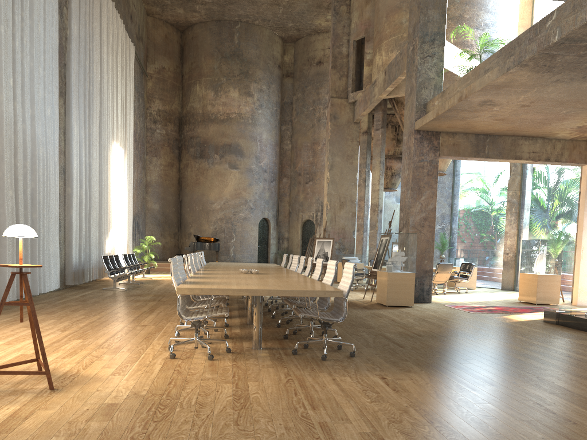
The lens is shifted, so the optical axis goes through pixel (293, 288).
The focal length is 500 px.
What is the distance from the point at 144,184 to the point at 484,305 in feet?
56.3

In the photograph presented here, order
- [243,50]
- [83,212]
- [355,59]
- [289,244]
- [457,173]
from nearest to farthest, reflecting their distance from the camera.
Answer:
[83,212]
[355,59]
[243,50]
[289,244]
[457,173]

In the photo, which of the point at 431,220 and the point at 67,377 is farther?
the point at 431,220

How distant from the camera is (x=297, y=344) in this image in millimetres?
5500

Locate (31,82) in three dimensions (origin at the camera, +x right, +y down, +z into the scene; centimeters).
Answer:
(-498, -391, 958)

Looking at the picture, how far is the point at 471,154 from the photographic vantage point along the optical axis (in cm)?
1135

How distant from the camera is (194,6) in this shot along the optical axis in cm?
2203

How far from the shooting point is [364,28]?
1707 centimetres

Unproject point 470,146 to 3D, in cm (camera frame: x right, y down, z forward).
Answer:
(398, -318, 1134)

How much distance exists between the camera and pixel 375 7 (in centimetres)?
1576

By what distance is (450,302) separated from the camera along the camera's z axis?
39.1 feet

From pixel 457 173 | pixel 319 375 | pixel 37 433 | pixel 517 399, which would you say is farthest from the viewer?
pixel 457 173

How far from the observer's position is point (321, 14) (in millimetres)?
22371

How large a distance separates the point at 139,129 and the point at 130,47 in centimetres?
357

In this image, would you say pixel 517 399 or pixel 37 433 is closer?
pixel 37 433

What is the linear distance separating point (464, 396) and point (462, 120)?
7.76 metres

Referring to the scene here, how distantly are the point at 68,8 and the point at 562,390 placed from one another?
13.1 metres

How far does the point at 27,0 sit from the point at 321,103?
55.0 feet

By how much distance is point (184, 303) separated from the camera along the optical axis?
5488 mm

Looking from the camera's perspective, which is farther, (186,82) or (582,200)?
(186,82)

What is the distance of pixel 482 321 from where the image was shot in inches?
341

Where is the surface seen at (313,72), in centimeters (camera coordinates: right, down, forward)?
(99, -1052, 2456)

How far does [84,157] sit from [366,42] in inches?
399
